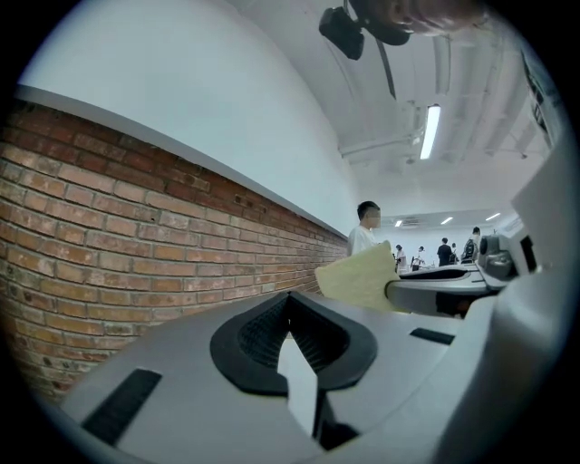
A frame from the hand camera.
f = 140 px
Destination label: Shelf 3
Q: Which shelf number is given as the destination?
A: The destination is shelf 3.
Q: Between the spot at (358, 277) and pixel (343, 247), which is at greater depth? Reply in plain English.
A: Pixel (343, 247).
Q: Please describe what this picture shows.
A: A wide-angle view from a gripper shows its grey body and black fingers in the foreground, a brick wall with a white upper section on the left, and several people in a bright room in the background.
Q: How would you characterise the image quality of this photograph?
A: The image is brightly lit but somewhat soft, with strong fisheye distortion and dark corners.
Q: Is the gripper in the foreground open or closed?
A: Closed or nearly closed
